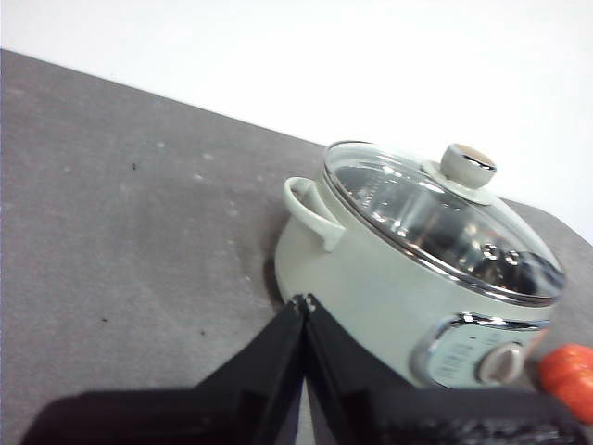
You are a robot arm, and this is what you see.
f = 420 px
the round knob at (501, 366) - width: 0.033 metres
far object the orange pumpkin vs the round knob at (501, 366): The orange pumpkin
